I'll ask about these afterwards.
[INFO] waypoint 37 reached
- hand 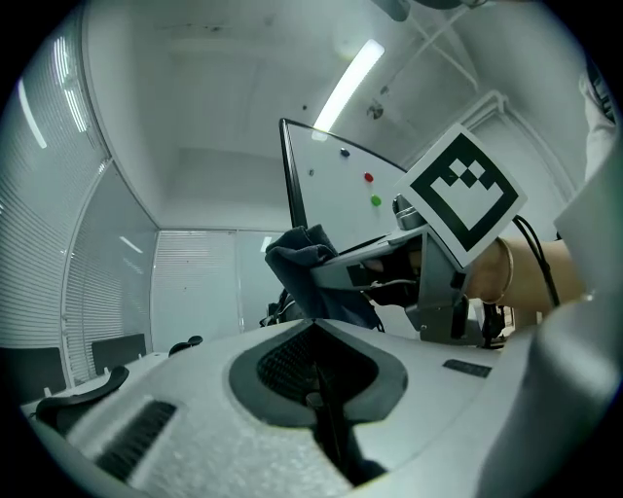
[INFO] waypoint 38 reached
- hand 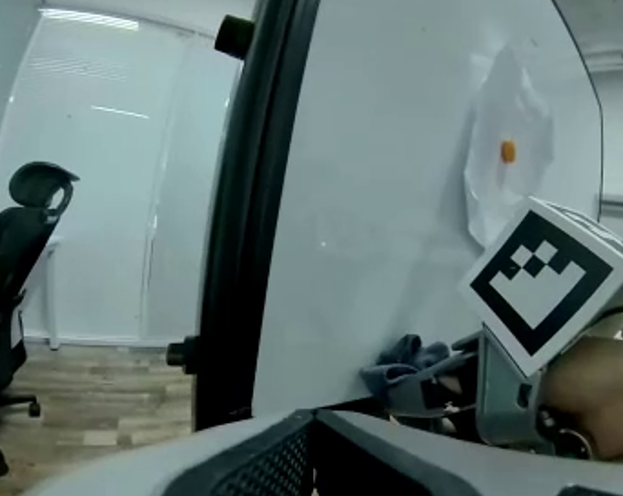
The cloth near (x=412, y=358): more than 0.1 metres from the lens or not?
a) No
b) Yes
b) Yes
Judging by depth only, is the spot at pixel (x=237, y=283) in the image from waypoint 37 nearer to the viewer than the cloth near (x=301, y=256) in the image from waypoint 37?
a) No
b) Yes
a) No
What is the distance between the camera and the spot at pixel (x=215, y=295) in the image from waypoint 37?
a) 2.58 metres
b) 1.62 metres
b) 1.62 metres
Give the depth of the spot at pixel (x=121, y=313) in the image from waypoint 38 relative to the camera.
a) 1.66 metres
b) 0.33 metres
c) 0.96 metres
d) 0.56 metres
a) 1.66 metres
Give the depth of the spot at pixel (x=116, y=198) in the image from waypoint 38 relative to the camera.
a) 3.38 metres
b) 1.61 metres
b) 1.61 metres
